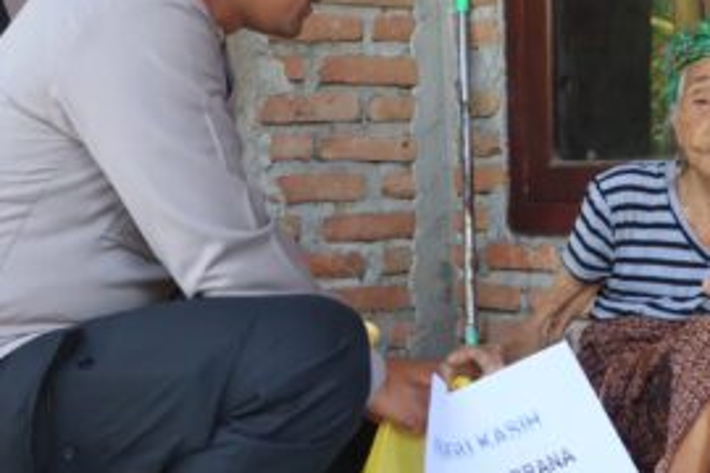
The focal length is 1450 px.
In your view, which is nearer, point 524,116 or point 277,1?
point 277,1

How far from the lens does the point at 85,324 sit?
78.7 inches

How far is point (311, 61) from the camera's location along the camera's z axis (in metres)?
3.62

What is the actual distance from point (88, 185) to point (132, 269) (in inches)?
5.9

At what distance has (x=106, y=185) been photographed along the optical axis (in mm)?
1994

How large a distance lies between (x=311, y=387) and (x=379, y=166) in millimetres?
1827

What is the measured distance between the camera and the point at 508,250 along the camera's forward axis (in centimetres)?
352

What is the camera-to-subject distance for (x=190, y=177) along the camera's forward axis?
1.88 meters

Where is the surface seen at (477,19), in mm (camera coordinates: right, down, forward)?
(303, -538, 3600)

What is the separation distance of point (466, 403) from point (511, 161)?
1.42m

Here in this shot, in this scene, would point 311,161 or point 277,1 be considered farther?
point 311,161

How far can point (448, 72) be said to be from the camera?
3.73 metres

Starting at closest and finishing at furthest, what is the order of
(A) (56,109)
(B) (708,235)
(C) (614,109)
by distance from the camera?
1. (A) (56,109)
2. (B) (708,235)
3. (C) (614,109)

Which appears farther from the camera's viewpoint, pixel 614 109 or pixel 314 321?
pixel 614 109

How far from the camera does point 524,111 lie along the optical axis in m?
3.47

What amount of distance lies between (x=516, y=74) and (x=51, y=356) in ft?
6.01

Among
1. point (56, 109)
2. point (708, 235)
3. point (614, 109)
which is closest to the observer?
point (56, 109)

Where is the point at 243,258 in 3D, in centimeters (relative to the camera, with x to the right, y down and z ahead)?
(-15, 3, 193)

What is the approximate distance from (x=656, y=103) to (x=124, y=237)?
152cm

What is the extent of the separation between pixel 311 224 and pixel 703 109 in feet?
4.50

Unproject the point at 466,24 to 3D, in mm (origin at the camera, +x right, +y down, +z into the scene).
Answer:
(277, -525, 3605)

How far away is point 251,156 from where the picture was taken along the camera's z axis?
11.7 ft

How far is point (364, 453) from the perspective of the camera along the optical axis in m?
2.59
